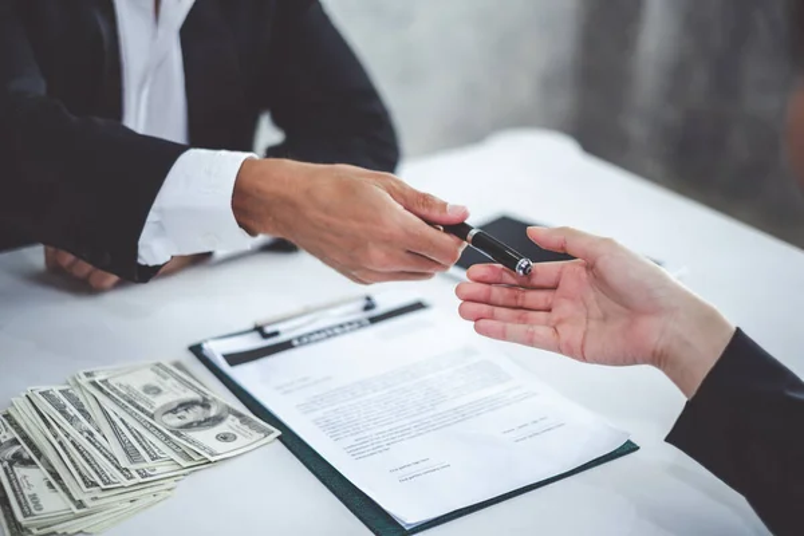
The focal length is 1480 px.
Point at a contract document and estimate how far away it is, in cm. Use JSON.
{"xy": [412, 404], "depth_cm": 109.2}
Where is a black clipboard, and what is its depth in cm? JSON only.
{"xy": [346, 487], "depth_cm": 100.6}
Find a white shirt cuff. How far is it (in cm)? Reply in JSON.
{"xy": [194, 208], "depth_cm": 115.6}
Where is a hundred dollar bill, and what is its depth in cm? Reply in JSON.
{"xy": [186, 412], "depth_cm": 108.1}
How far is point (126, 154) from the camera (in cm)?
116.2
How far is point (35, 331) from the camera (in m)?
1.199
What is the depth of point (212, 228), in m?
1.169
